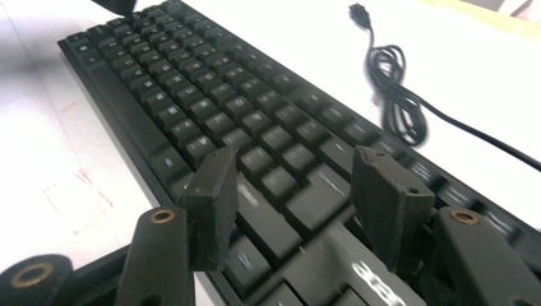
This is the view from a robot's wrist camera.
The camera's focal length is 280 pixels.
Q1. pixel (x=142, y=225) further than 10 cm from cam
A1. nope

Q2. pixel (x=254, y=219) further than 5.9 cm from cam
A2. yep

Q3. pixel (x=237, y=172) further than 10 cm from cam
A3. yep

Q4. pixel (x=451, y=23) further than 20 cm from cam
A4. yep

